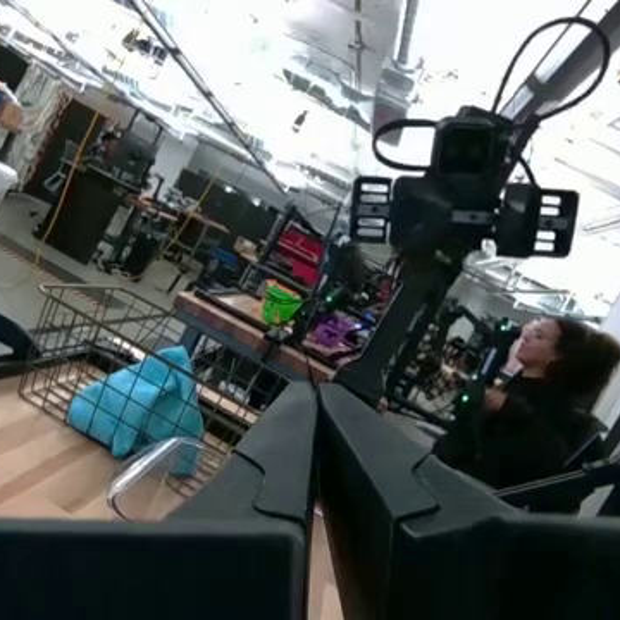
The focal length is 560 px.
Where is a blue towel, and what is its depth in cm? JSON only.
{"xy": [133, 410], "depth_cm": 57.9}
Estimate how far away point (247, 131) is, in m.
5.450
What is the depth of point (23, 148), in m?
5.679
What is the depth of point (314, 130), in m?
5.401
